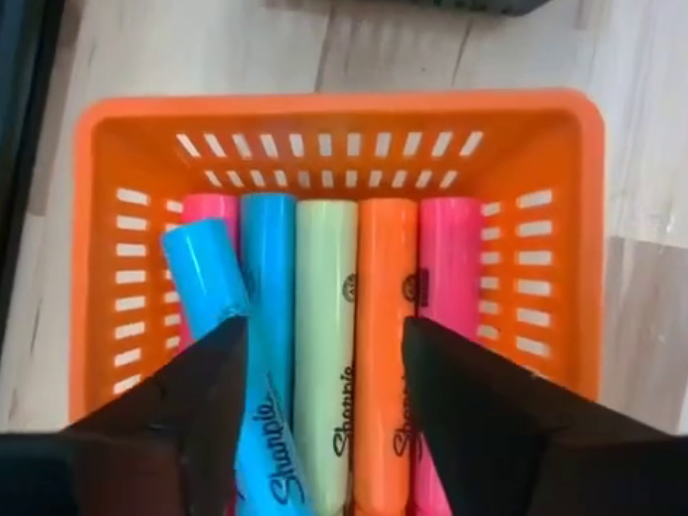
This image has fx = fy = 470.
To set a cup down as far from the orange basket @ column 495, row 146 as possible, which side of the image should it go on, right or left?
Left
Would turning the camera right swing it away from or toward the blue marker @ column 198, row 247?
Away from
